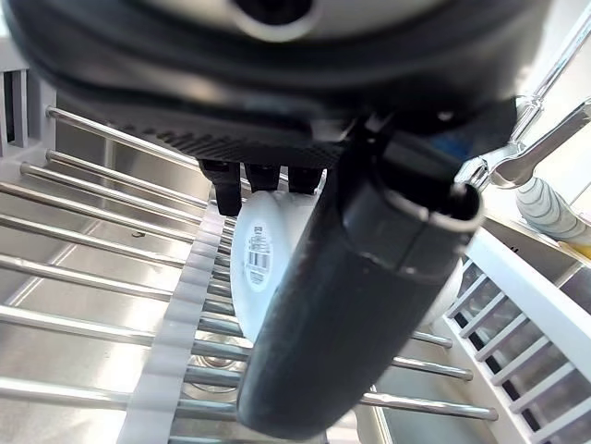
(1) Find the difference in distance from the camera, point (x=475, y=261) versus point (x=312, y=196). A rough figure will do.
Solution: 127 millimetres
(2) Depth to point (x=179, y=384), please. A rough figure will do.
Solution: 117 millimetres
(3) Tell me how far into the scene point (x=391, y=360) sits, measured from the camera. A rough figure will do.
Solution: 71 millimetres
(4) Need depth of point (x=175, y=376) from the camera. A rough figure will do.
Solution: 119 millimetres
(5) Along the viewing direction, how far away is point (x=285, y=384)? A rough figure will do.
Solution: 76 millimetres
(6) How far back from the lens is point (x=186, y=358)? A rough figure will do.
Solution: 126 millimetres
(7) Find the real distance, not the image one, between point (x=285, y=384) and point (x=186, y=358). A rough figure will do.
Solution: 71 millimetres
